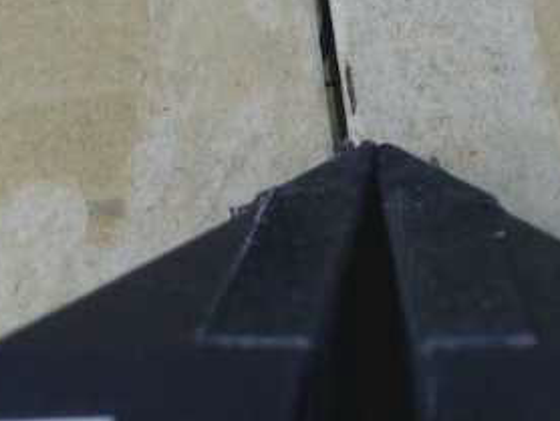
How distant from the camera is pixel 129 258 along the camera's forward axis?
0.163 meters

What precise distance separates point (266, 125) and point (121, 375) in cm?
7.9

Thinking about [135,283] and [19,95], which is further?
[19,95]

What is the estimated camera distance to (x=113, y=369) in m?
0.096

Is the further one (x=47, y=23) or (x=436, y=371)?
(x=47, y=23)

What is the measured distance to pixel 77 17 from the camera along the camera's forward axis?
180 mm

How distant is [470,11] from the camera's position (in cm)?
17.7

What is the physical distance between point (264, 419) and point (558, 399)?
20 mm

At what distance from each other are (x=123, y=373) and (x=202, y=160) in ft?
0.247

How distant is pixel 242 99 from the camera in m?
0.172

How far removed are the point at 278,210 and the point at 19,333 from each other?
3.6cm

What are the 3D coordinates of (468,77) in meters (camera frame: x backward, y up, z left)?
(-0.172, 0.018, -0.025)

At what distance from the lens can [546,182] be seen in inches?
6.46

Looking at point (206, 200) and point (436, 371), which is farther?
point (206, 200)

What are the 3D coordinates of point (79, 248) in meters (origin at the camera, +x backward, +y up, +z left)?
(-0.164, -0.005, 0.025)

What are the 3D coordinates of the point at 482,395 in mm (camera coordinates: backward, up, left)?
(-91, -13, -14)

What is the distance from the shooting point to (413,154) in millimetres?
153

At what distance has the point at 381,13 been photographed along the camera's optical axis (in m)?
0.177

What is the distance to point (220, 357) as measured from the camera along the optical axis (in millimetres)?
97
